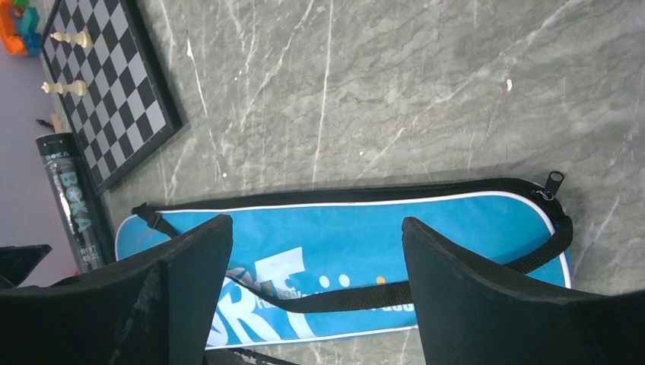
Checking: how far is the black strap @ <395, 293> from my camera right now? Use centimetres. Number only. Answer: 27.1
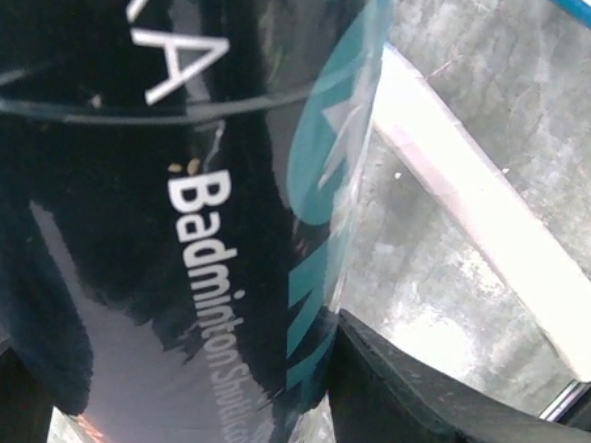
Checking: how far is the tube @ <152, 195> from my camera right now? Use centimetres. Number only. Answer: 6.6
